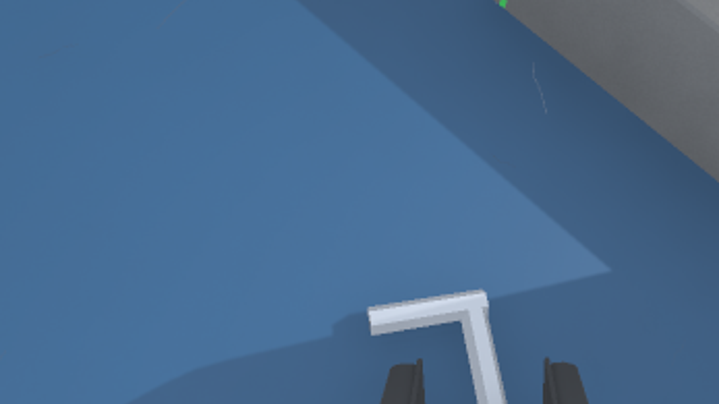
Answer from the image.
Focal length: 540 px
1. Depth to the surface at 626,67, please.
12.4 cm
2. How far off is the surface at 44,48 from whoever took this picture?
13.7 cm
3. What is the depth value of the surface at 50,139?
12.8 cm
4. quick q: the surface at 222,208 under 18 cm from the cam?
yep
